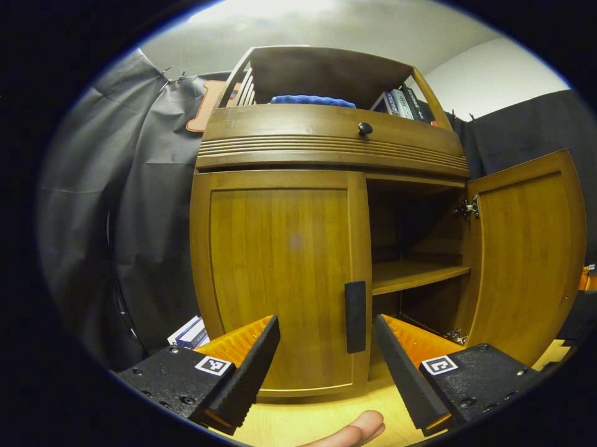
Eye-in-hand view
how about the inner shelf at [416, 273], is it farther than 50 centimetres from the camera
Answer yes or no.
no
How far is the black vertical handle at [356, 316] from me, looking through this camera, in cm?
~23.5 centimetres
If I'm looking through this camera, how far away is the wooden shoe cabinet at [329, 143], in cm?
~28.9 centimetres
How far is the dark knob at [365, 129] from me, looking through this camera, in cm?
~28.0 centimetres
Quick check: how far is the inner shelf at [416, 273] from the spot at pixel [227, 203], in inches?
~15.4 inches
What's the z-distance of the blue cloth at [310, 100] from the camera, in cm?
~32.6 centimetres
